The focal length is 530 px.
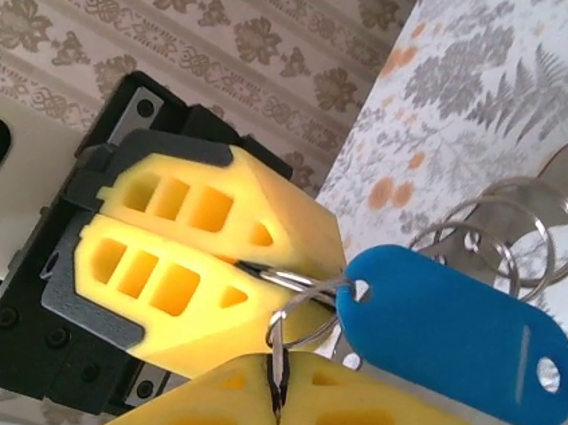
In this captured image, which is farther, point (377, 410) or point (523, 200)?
point (523, 200)

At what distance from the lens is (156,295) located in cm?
11.4

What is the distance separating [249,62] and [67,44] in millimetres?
239

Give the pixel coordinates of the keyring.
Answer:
[454,333]

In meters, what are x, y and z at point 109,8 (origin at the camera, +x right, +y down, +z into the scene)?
(-0.225, -0.263, 0.653)

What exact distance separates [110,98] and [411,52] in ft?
1.826

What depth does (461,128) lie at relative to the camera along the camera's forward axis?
1.627 ft

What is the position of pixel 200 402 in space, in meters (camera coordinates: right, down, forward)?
(-0.012, 0.027, 0.075)

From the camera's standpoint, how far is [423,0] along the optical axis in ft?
2.260

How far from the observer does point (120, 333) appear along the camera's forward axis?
4.49 inches

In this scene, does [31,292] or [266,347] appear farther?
[31,292]

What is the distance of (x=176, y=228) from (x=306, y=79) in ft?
2.207

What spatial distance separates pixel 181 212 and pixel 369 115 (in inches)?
23.07

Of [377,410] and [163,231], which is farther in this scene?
[163,231]

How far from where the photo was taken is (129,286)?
0.391 ft

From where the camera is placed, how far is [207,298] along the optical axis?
106 mm

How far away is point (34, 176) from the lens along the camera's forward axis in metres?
0.155

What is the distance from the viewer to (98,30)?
25.72 inches
